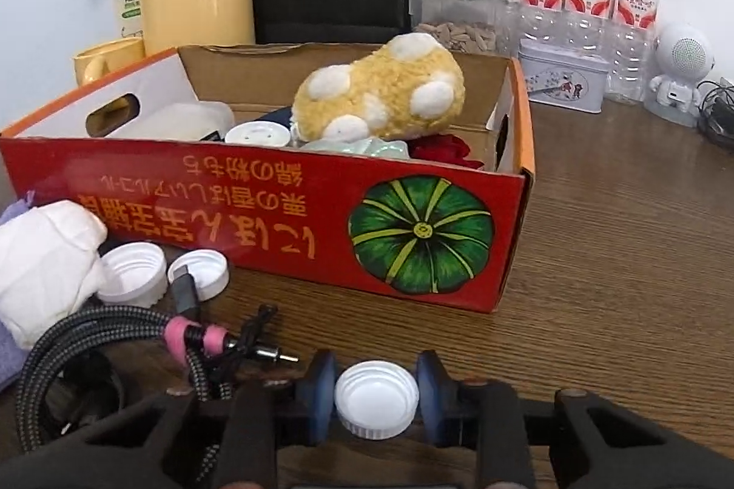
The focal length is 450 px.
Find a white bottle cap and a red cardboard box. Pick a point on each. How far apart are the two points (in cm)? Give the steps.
White bottle cap: pixel (375, 391), depth: about 12.3 cm
Red cardboard box: pixel (254, 194), depth: about 18.9 cm
Offset in the image plane: about 8.3 cm
Depth offset = 18.9 - 12.3 = 6.6 cm
Total distance = sqrt(offset in the image plane^2 + depth offset^2) = sqrt(8.3^2 + 6.6^2) = 10.6 cm
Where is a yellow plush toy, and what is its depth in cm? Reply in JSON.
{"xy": [375, 94], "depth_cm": 23.0}
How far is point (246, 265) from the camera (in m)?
0.219
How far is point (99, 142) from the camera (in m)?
0.193
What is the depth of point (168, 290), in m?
0.206
